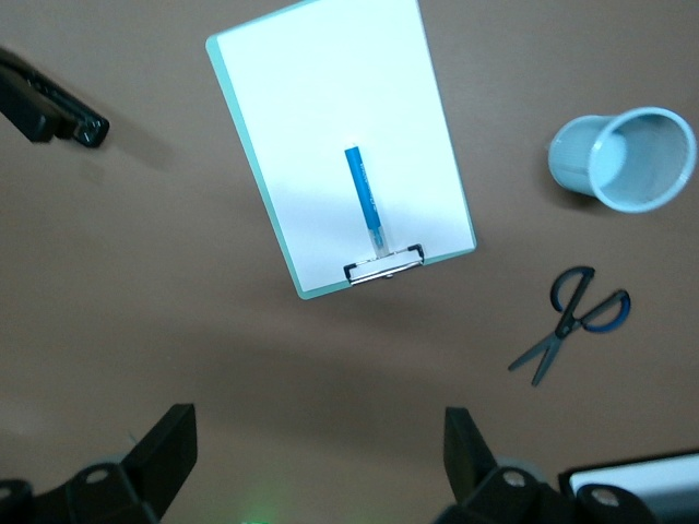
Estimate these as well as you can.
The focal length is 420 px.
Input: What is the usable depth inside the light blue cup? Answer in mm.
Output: 91 millimetres
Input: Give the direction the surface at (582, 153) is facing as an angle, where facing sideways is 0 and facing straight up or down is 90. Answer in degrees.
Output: 2 degrees
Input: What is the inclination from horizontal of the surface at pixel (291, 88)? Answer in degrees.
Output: 0 degrees
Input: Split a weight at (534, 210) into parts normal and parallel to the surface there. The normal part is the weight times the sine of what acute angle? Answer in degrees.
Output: 90 degrees
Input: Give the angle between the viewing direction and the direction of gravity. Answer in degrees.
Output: 16 degrees
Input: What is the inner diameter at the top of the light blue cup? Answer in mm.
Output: 82 millimetres
